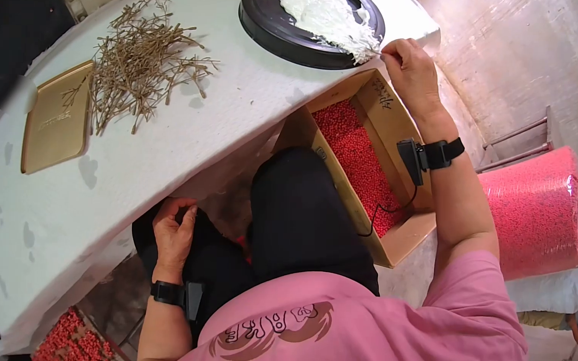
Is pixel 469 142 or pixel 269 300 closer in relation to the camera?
pixel 269 300

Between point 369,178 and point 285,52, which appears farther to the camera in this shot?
point 369,178

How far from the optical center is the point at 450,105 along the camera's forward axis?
1411 millimetres

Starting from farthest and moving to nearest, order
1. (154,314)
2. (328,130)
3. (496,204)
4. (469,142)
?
(469,142) > (496,204) > (328,130) > (154,314)

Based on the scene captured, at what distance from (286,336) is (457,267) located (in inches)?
8.00

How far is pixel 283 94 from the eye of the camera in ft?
1.081

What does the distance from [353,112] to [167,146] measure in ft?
1.954

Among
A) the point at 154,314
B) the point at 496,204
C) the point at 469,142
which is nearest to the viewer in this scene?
the point at 154,314

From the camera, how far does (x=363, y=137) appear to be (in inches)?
28.35

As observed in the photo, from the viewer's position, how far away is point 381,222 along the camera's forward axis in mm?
705

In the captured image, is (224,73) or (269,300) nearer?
(269,300)

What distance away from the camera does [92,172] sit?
0.834 ft

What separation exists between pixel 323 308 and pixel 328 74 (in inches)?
13.46

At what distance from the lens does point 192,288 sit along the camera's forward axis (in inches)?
12.75

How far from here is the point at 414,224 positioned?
573 millimetres

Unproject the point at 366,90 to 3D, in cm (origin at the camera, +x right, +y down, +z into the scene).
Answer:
(22.7, -26.1, 62.3)

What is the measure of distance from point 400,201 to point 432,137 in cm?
47.2

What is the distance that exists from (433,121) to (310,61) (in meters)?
0.211

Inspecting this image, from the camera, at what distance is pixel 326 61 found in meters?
0.341

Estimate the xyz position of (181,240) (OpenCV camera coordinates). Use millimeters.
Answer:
(-173, 99, 345)

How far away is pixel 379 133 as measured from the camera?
65.0 centimetres

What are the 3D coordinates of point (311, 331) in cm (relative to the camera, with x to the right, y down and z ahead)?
(2.2, 15.0, 19.7)

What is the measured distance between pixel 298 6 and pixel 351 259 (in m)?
0.485
